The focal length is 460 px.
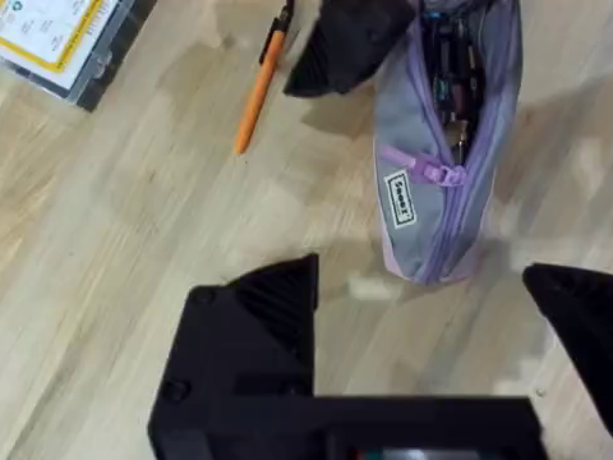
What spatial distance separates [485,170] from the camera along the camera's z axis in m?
0.296

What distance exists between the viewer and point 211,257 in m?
0.404

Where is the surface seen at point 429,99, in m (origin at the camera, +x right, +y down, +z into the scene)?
(0.080, -0.085, 0.300)

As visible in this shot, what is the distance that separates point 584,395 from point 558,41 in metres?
0.285

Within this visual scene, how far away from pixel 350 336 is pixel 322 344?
24 millimetres

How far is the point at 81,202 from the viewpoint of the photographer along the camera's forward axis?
1.410 ft

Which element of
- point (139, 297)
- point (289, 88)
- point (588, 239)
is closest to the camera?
point (289, 88)

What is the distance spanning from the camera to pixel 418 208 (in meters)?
0.321

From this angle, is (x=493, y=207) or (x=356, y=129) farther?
(x=356, y=129)

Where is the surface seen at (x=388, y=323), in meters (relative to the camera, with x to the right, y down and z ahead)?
(0.067, 0.076, 0.375)

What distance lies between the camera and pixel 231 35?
429 mm

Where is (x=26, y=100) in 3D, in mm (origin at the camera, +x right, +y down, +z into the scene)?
(-268, -124, 453)

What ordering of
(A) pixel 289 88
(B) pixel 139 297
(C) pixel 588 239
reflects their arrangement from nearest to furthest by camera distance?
(A) pixel 289 88 < (C) pixel 588 239 < (B) pixel 139 297

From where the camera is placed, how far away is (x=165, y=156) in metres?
0.423

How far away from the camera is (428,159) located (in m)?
0.297

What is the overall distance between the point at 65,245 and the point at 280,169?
0.681ft

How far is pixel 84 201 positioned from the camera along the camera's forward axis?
430mm

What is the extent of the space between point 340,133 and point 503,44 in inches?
5.76

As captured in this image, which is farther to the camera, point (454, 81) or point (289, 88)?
point (454, 81)

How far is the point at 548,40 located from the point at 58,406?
523 mm

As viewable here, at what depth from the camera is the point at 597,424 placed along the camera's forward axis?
34.2 cm

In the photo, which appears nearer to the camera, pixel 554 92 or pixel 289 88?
pixel 289 88

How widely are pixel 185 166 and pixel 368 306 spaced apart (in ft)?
0.662
